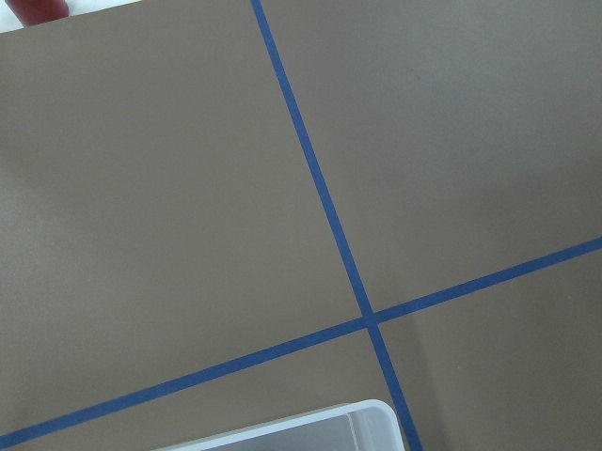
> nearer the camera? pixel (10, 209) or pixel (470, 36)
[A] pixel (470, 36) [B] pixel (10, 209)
[B]
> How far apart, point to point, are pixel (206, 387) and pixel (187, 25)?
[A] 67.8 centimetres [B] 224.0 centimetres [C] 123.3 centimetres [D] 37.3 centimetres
[D]
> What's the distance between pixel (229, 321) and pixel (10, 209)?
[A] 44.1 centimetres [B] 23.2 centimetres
[B]
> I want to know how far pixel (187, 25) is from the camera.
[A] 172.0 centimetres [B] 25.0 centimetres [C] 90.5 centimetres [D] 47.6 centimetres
[D]
